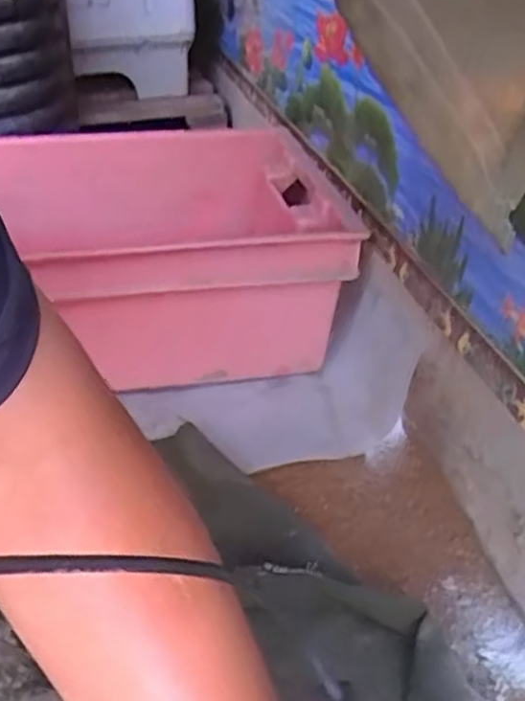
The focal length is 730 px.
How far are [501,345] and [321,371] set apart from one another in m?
0.35

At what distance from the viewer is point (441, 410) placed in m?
0.70

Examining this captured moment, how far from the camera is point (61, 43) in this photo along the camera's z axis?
3.986ft

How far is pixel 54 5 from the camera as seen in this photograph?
3.855ft

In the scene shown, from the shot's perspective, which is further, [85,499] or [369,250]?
[369,250]

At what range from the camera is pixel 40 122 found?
1.16m

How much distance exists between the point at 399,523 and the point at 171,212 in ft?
2.29

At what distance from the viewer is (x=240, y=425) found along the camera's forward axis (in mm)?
823

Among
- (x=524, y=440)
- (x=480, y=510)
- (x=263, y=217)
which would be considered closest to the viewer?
(x=524, y=440)

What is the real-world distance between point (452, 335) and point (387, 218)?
0.18 m

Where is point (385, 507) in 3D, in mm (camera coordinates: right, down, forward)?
(119, 152, 709)

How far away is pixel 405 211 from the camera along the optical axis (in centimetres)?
72.5

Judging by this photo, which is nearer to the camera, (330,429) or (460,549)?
(460,549)

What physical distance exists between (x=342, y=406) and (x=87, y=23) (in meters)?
1.06

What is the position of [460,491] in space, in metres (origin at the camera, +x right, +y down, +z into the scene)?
(0.179, 0.128, 0.666)

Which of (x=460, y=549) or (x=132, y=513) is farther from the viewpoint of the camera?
(x=460, y=549)

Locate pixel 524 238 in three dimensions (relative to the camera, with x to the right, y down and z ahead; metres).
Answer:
(0.183, -0.078, 0.520)

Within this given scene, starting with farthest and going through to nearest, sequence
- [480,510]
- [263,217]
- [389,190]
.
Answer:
[263,217] > [389,190] > [480,510]

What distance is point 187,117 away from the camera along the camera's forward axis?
59.73 inches

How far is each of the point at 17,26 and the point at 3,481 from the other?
3.181 feet

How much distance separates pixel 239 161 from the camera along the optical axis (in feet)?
3.48

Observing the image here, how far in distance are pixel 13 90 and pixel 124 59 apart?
1.603 feet

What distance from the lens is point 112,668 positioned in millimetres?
269
